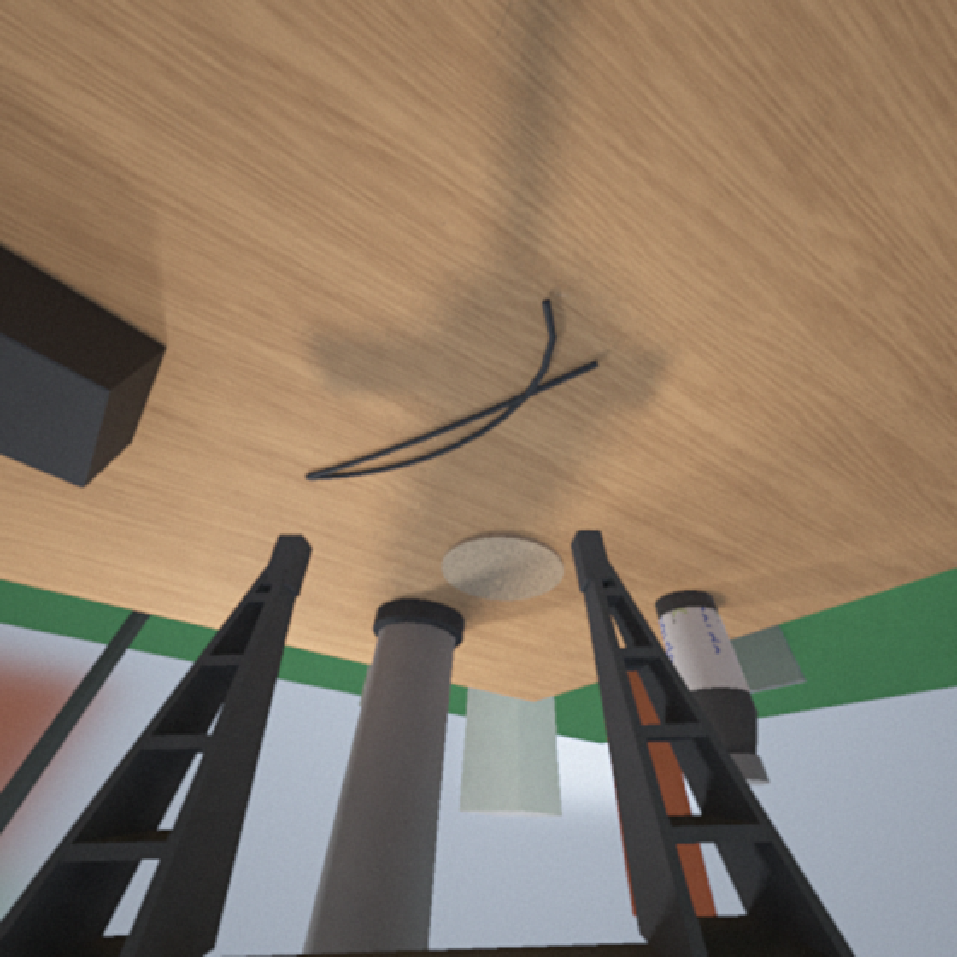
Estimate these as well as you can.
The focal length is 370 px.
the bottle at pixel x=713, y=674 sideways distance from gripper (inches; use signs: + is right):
+7
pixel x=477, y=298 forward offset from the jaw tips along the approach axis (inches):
3
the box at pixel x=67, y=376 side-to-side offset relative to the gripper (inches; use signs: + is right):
-6
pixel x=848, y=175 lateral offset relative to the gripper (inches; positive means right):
+5
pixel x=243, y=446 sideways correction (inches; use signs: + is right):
-5
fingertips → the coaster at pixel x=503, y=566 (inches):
7
